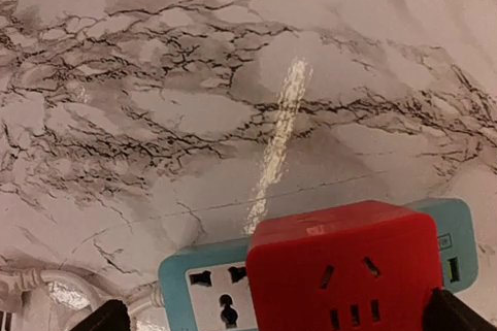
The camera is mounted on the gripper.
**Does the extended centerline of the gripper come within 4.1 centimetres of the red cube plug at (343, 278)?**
yep

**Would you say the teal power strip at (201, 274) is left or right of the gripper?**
left

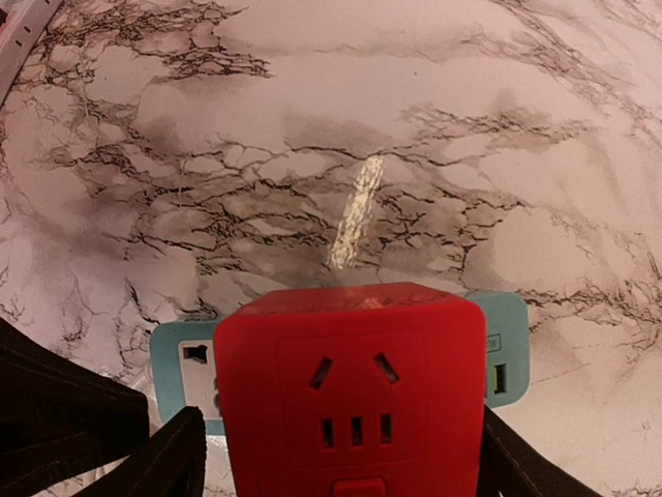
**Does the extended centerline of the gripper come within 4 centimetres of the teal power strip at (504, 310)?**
nope

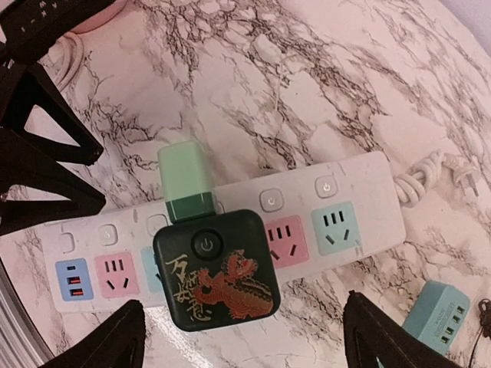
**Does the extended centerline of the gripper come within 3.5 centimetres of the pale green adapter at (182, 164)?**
nope

